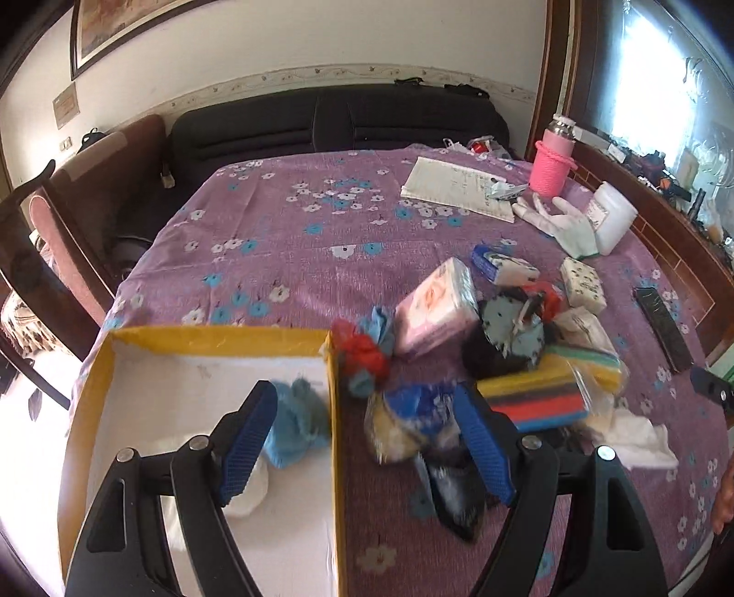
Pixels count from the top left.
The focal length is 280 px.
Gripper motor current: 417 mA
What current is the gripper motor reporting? 417 mA
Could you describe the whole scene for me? A table with a purple floral cloth holds a pile of packets, cloths and small items beside an open white box with yellow edges. Two dark grippers with blue pads reach in from the bottom of the view. Behind the table there is a black sofa against a pale wall, and a bright mirror or window is on the right.
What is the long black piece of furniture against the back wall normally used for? It is a sofa, normally used for sitting or lounging.
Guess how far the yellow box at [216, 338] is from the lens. 208 mm
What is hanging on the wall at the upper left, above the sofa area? A framed picture.
